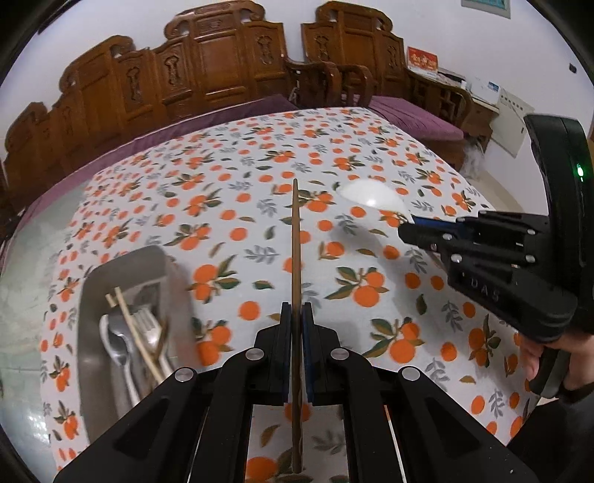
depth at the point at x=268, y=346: 82 mm
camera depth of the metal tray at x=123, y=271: 201 mm
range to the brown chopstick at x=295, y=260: 150 mm
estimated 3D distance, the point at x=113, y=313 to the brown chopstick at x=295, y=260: 205 mm
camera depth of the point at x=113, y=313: 179 mm
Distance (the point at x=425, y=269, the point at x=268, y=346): 226 mm
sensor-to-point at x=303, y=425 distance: 149 mm
